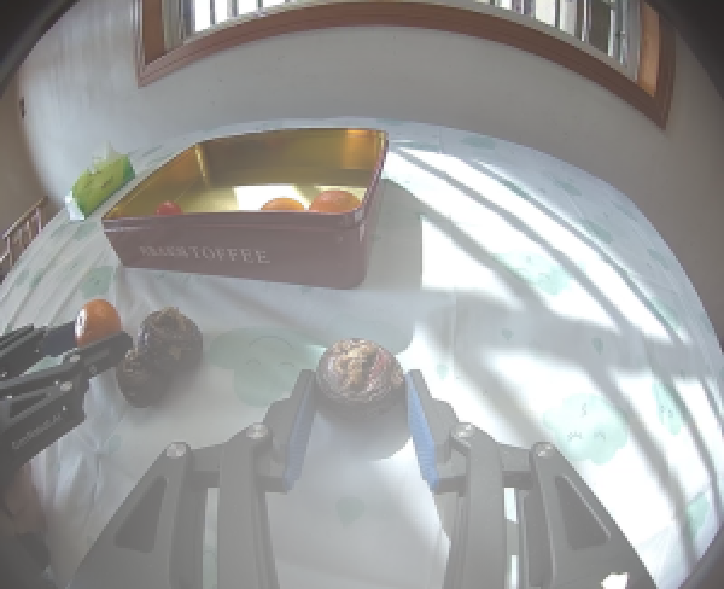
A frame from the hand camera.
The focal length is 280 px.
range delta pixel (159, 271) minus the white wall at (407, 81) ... -26.6 centimetres
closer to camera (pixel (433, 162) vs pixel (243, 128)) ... Pixel (433, 162)
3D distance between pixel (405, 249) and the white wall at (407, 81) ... 51.8 centimetres
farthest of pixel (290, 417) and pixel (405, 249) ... Pixel (405, 249)
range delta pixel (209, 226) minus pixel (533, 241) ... -6.4 centimetres
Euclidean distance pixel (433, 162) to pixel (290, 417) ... 32.7 centimetres
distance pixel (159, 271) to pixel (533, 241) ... 31.7 centimetres
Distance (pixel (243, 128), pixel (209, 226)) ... 45.4 centimetres
